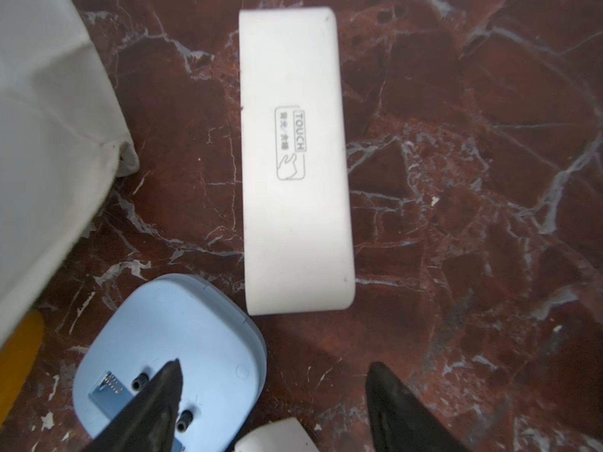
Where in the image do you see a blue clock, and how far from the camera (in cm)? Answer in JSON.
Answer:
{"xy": [169, 343], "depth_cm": 12.7}

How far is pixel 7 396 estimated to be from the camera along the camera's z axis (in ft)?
0.374

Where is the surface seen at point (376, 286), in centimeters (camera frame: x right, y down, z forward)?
(4.8, 3.8, 17.6)

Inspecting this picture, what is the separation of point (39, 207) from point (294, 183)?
120 mm

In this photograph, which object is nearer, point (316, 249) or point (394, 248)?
point (316, 249)

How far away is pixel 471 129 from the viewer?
7.54 inches

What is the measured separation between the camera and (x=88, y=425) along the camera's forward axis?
4.81 inches

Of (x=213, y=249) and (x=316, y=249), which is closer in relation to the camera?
(x=316, y=249)

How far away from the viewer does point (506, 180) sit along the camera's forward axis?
18.8 centimetres

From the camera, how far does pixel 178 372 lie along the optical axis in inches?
3.49

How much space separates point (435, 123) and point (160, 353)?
0.221 metres

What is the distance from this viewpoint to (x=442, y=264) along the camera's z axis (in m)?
0.180

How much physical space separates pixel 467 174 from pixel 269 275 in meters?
0.158

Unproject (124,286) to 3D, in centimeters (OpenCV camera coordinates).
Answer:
(-12.6, 4.0, 16.7)

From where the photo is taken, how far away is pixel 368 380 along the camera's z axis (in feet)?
0.319

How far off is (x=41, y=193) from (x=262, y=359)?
0.446ft

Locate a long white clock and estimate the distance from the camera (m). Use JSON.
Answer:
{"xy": [296, 163], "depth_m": 0.111}

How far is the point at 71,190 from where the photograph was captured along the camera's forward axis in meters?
0.126

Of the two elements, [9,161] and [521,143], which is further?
[521,143]
